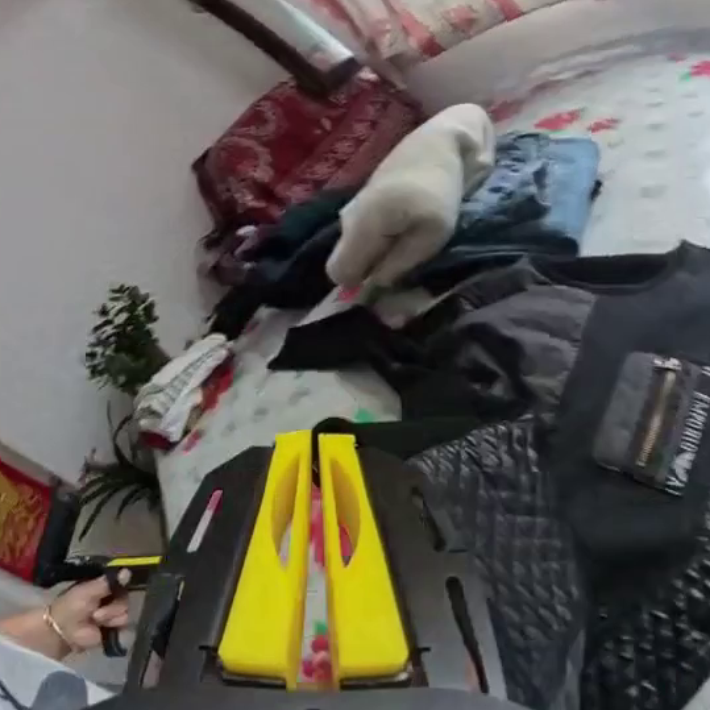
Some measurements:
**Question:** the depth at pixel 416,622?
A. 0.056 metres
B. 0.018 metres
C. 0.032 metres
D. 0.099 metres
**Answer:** A. 0.056 metres

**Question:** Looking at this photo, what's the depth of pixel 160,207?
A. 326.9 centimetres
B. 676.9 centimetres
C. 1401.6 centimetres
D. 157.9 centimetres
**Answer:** D. 157.9 centimetres

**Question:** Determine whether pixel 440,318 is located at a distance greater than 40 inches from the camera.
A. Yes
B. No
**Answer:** B. No

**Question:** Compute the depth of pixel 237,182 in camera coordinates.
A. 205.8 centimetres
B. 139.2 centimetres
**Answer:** B. 139.2 centimetres

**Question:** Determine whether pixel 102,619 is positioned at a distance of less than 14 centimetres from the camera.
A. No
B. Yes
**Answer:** A. No

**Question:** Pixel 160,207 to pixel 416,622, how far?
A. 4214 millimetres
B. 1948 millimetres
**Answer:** B. 1948 millimetres

